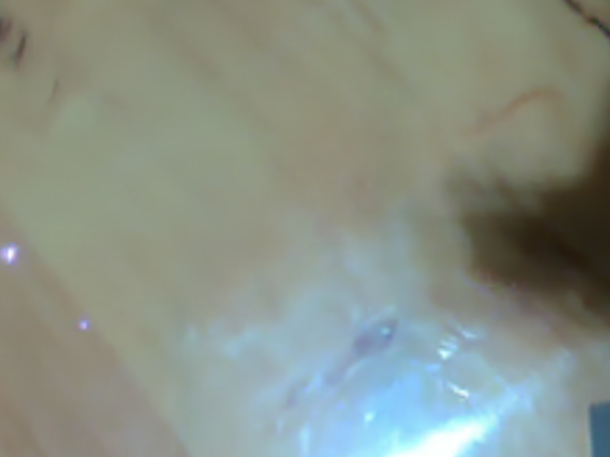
the surface at <385, 135> distance to camera - 47.0 centimetres
the surface at <215, 444> camera distance - 47.7 centimetres
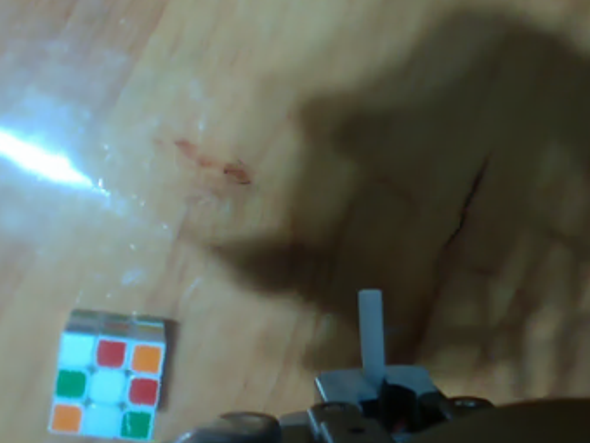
the surface at <254, 275> distance to camera - 47.6 centimetres
the surface at <157, 146> camera distance - 45.7 centimetres
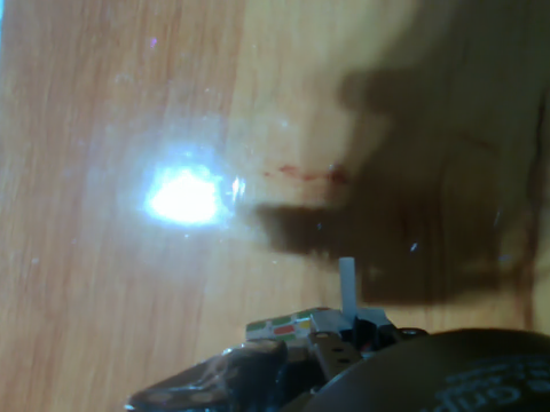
the surface at <455, 288> distance to camera - 38.6 centimetres
the surface at <386, 262> camera distance - 38.2 centimetres
